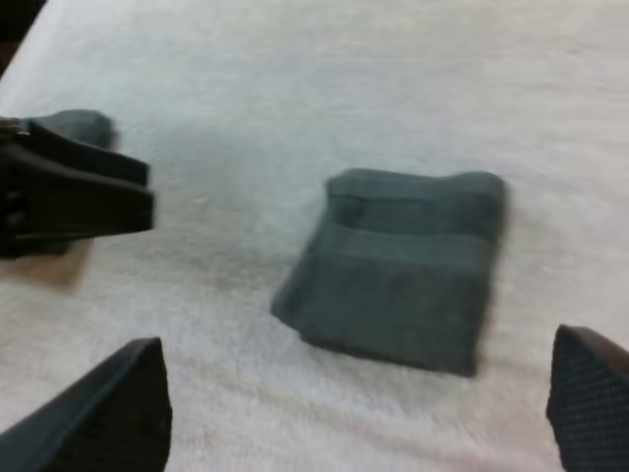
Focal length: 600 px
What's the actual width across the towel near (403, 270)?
Probably around 14.6 cm.
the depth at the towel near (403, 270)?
I'd say 44.6 cm.
